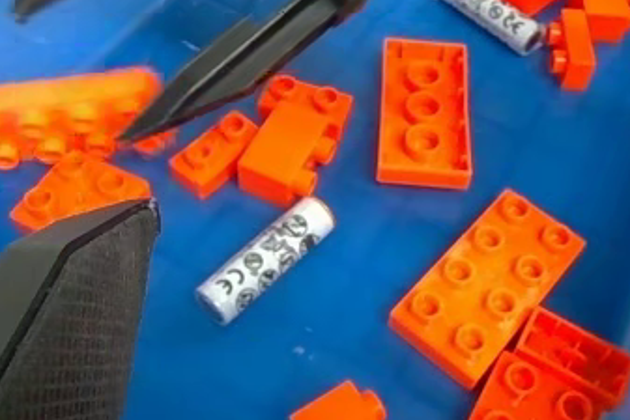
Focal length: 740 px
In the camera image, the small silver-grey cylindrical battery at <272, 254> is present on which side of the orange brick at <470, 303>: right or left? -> Left
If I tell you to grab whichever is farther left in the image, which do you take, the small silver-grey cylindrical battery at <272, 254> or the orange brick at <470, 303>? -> The small silver-grey cylindrical battery
